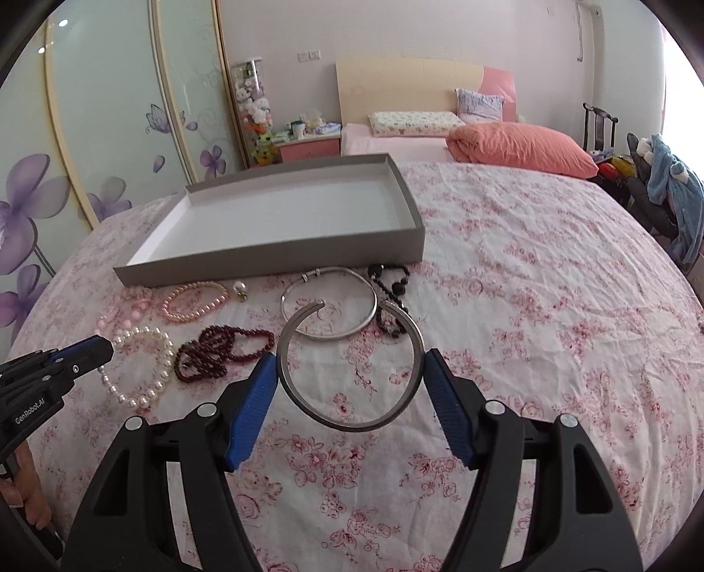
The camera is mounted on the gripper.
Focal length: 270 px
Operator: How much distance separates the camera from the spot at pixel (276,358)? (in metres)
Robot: 0.117 m
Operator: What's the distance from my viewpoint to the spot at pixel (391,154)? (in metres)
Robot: 1.314 m
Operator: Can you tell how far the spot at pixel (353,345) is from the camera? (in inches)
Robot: 6.8 in
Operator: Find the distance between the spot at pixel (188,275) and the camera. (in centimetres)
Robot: 22.4 cm
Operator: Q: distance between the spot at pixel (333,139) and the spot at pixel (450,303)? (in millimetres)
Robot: 1865 mm
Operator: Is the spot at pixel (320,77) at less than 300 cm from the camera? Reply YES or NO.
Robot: YES
